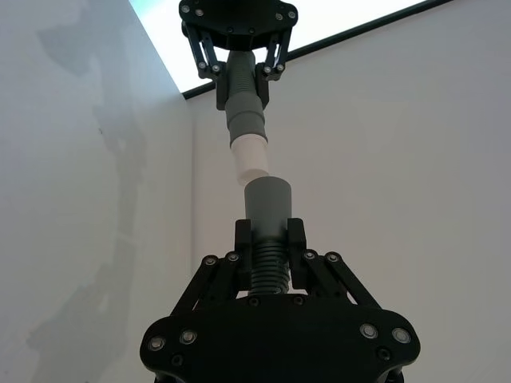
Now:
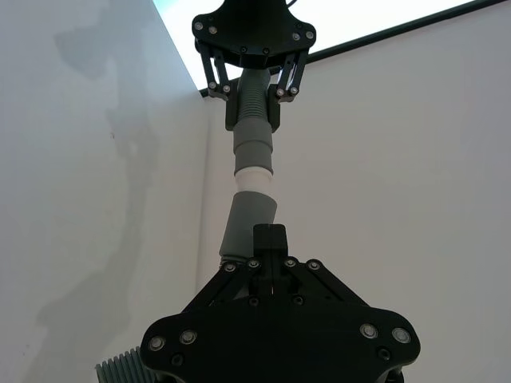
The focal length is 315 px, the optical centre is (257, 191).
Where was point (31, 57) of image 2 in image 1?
[15, 51]
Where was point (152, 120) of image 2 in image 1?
[139, 119]
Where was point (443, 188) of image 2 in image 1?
[426, 172]
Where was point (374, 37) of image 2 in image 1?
[348, 35]
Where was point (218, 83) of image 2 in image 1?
[207, 64]
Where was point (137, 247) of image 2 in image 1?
[132, 242]
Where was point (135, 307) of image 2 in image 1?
[133, 302]
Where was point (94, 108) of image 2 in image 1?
[81, 104]
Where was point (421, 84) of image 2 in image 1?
[396, 76]
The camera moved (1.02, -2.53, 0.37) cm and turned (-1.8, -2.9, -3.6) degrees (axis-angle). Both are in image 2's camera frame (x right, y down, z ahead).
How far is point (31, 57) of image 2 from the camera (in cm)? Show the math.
Match in image 1: (15, 51)
Lens distortion: small
Corrected for the turn = (15, 51) rotated by (1.8, 2.9, 3.6) degrees = (45, 30)
Parallax in y = 30 − 57 = -27 px
Pixels from centre = 30 − 191 = -161 px
Depth = (focal length × move down − pixels from centre × move ahead) ÷ parallax = (315 × (-2.53) − (-161) × 0.37) ÷ (-27) = (-796.95 − (-59.57)) ÷ (-27) = -737.38 ÷ (-27) = 27.3 cm
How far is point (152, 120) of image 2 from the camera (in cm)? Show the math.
Match in image 1: (139, 119)
Lens distortion: small
Corrected for the turn = (139, 119) rotated by (1.8, 2.9, 3.6) degrees = (161, 103)
Parallax in y = 103 − 120 = -17 px
Pixels from centre = 103 − 191 = -88 px
Depth = (focal length × move down − pixels from centre × move ahead) ÷ parallax = (315 × (-2.53) − (-88) × 0.37) ÷ (-17) = (-796.95 − (-32.56)) ÷ (-17) = -764.39 ÷ (-17) = 45.0 cm
